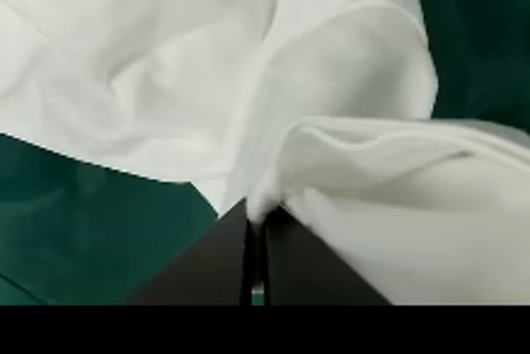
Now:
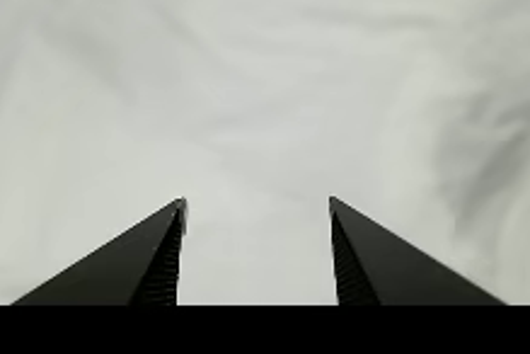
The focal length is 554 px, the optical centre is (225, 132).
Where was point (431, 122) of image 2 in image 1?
out of view
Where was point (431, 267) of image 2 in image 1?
on the gripper
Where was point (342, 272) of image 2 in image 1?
on the gripper
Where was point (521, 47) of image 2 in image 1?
out of view
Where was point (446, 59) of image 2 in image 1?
out of view
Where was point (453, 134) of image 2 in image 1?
out of view
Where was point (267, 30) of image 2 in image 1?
out of view
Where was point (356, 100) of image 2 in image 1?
out of view
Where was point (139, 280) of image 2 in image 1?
on the gripper
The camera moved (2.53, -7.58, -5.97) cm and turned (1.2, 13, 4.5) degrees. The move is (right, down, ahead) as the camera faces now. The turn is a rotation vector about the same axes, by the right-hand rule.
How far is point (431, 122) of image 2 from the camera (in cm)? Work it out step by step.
Same point in image 1: out of view, so can't triangulate
Depth ≈ 34.2 cm
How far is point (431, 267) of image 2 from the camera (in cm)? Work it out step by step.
Same point in image 1: it moves with the camera, so can't triangulate
Depth ≈ 11.5 cm
